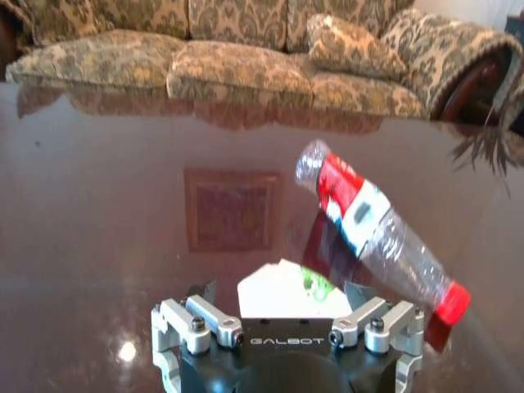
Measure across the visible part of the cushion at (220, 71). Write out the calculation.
True size: about 53.8 cm
Edge pixels: (171, 67), (307, 79)
Apparent size = sqrt((307 - 171)^2 + (79 - 67)^2) = 137 px
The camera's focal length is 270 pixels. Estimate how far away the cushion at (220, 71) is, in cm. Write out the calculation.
Depth = focal length * true size / apparent size = 270 * 53.8 / 137 = 106.0 cm
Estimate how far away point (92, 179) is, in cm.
39.0
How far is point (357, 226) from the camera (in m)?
0.324
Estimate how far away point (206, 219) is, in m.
0.356
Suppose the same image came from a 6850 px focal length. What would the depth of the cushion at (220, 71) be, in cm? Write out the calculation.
Depth = focal length * true size / apparent size = 6850 * 53.8 / 137 = 2690.0 cm
